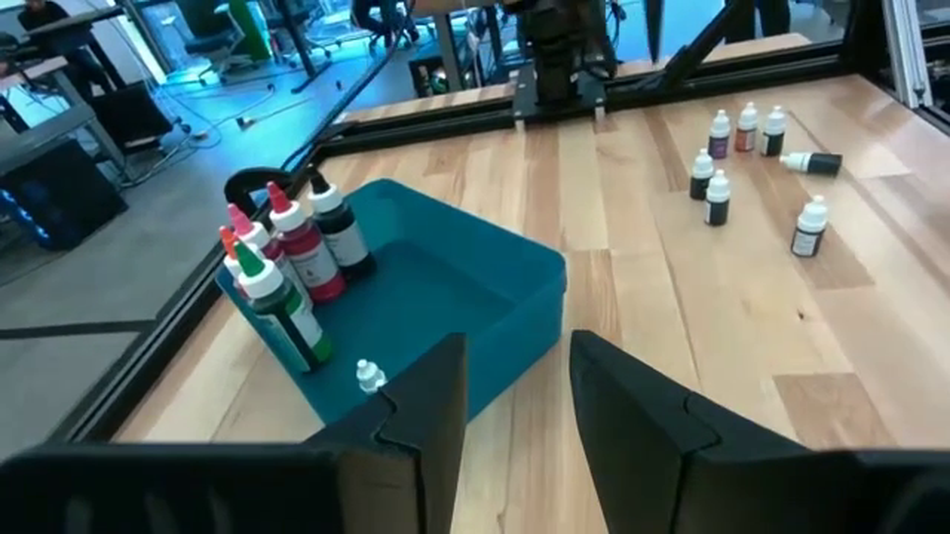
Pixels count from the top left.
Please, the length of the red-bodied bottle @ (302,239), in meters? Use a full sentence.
At its longest, the red-bodied bottle @ (302,239) measures roughly 0.115 m.
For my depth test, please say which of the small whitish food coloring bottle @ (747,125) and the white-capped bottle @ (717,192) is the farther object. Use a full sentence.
In terms of distance to the camera, between the small whitish food coloring bottle @ (747,125) and the white-capped bottle @ (717,192) the larger belongs to the small whitish food coloring bottle.
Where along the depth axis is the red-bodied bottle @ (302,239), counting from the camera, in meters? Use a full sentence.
The red-bodied bottle @ (302,239) sits 0.412 m from the camera.
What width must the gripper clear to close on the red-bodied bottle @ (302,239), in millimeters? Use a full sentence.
Width-wise, the red-bodied bottle @ (302,239) comes in at 33 mm.
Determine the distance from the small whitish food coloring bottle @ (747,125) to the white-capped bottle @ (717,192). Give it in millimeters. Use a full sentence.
The distance of the small whitish food coloring bottle @ (747,125) from the white-capped bottle @ (717,192) is about 140 mm.
